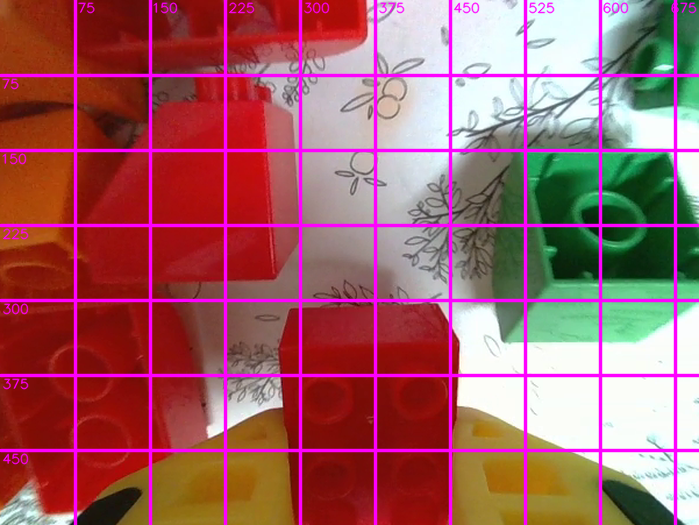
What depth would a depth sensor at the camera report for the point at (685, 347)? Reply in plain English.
About 11.1 cm.
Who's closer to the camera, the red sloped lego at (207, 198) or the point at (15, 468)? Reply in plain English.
The red sloped lego at (207, 198) is nearer the lens.
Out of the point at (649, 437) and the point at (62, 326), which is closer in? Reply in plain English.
The point at (62, 326) is nearer the lens.
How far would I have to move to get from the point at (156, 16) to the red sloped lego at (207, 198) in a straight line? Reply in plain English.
About 4.3 cm apart.
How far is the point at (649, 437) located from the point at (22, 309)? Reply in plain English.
15.2 cm or so.
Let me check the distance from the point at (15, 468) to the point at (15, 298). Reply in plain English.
My estimate is 3.5 cm.
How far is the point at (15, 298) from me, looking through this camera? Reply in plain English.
The depth is 9.2 cm.
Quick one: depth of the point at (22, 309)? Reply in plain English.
8.8 cm from the camera.
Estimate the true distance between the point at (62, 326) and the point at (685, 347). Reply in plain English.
About 14.5 cm apart.
